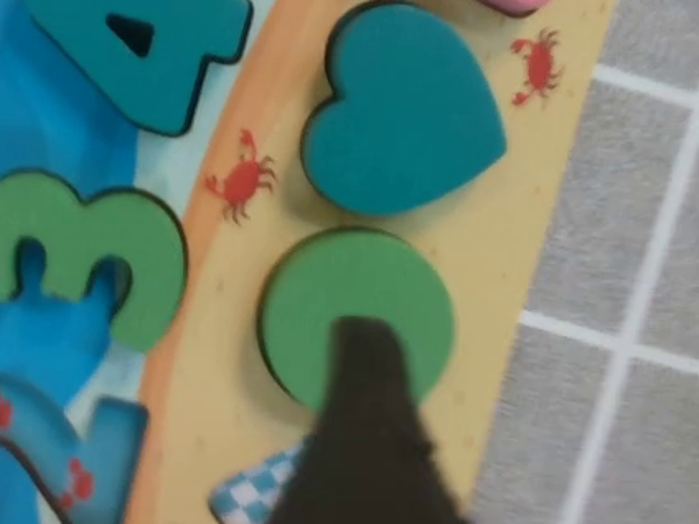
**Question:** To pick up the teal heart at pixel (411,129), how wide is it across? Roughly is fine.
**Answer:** Edge to edge, the teal heart at pixel (411,129) spans 3 centimetres.

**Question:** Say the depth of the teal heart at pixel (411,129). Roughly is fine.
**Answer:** The range from the camera to the teal heart at pixel (411,129) is 17 centimetres.

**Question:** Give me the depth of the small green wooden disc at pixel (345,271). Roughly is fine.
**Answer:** The small green wooden disc at pixel (345,271) lies at roughly 17 centimetres from the camera.

